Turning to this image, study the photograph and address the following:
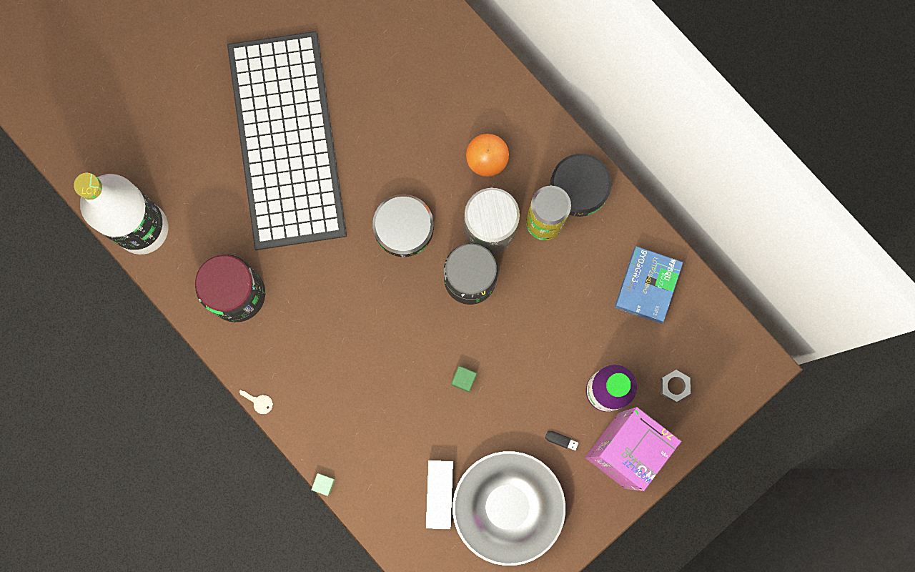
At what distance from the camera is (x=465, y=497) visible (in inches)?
74.83

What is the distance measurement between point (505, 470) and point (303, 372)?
1.024ft

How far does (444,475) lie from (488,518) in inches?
3.63

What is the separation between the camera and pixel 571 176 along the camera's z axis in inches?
76.56

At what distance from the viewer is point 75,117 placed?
78.26 inches

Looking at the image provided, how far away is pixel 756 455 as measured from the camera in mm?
2570

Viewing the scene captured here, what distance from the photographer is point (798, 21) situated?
2678mm

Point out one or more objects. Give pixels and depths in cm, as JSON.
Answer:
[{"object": "cube", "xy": [323, 484], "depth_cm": 189.9}, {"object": "block", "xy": [439, 495], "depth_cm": 188.1}]

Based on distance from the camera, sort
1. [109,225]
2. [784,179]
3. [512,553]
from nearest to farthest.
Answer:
[784,179], [109,225], [512,553]

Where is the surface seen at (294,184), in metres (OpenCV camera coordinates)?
(-0.230, -0.143, 1.959)

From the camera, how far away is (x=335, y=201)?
1.96 meters

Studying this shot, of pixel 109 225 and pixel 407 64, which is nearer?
pixel 109 225

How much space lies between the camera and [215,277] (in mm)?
1836

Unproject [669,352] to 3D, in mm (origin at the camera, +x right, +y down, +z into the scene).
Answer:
(297, 94, 1949)

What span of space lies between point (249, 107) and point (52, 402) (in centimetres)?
88.9

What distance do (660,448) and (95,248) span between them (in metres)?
1.31

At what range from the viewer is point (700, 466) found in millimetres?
2566

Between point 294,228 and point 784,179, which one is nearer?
point 784,179
